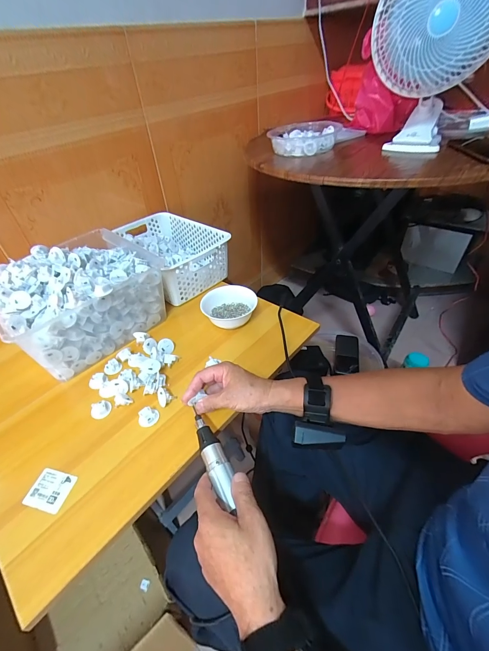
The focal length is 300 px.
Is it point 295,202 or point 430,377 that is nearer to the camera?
point 430,377

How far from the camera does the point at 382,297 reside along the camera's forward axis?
1320 millimetres

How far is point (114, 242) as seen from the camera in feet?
2.276

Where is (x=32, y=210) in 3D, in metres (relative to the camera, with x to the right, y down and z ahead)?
(-0.470, -0.255, 0.635)

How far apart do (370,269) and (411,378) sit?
1.087 meters

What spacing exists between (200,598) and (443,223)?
146.6 cm

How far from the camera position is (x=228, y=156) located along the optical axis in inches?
38.21

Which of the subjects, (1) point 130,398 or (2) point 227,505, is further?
(1) point 130,398

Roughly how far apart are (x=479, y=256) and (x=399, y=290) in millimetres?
294

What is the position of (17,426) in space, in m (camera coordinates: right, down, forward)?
(-0.383, 0.170, 0.474)

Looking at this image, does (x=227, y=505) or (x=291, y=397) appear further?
(x=291, y=397)

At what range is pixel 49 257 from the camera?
21.96 inches

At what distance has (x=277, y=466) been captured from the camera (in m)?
0.558

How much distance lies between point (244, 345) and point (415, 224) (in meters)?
1.102

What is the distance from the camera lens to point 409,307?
3.744 ft

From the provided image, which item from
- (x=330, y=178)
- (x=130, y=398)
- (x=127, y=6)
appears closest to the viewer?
(x=130, y=398)

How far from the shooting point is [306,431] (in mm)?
402

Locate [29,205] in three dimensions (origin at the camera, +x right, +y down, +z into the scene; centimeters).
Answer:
(-47.0, -26.2, 62.6)

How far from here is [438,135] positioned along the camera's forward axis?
699 millimetres

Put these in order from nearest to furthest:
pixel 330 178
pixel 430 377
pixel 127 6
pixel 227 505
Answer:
pixel 227 505 → pixel 430 377 → pixel 330 178 → pixel 127 6

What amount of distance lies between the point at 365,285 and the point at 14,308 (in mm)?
1231

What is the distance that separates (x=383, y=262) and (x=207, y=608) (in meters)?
1.451

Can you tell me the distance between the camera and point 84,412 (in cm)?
49.0
